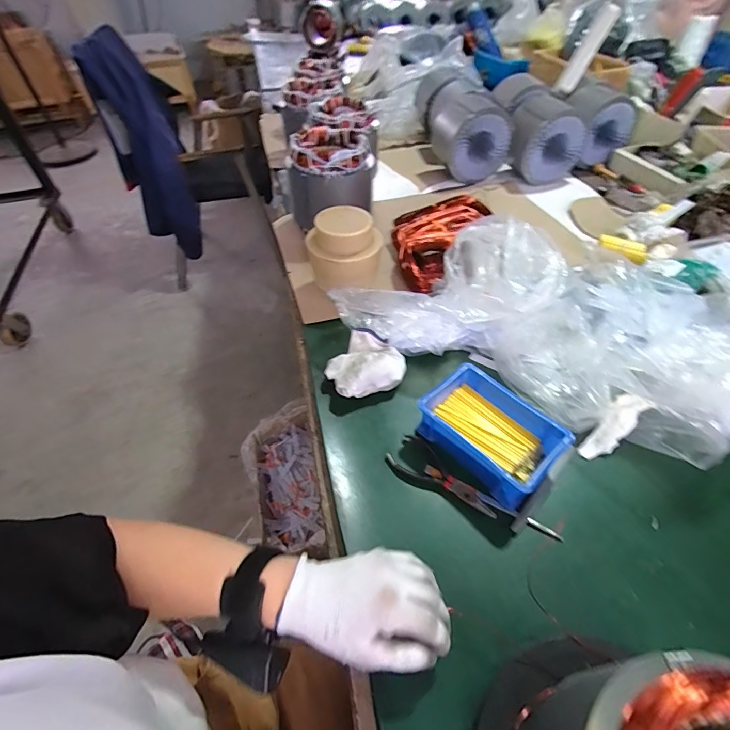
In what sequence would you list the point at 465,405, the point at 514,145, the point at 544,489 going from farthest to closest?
the point at 514,145 → the point at 465,405 → the point at 544,489

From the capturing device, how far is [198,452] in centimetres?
139.2

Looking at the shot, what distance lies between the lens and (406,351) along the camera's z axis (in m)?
0.553

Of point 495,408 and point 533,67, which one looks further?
point 533,67

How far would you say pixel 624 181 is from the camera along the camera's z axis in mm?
960

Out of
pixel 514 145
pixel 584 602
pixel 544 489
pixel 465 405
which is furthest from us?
pixel 514 145

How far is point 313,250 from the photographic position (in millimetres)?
601

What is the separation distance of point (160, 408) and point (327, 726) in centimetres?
133.9

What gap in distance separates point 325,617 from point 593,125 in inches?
45.82

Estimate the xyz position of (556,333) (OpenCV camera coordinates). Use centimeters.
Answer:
(27.0, -4.5, 55.4)

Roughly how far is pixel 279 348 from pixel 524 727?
1.553m

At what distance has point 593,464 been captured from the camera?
0.452 metres

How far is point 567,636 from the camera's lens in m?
0.333

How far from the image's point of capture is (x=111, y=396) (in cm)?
158.5

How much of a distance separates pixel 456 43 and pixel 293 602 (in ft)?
6.428

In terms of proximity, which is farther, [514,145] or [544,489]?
[514,145]

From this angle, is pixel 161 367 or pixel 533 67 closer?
pixel 533 67

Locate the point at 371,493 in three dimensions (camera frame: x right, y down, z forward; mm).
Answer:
(8, 141, 430)

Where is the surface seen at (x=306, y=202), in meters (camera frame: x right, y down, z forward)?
(-0.112, -0.311, 0.749)

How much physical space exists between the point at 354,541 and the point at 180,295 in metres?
2.002

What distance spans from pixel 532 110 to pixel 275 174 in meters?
0.660

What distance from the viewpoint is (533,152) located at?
918 mm

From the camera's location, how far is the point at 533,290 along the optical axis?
48.9cm
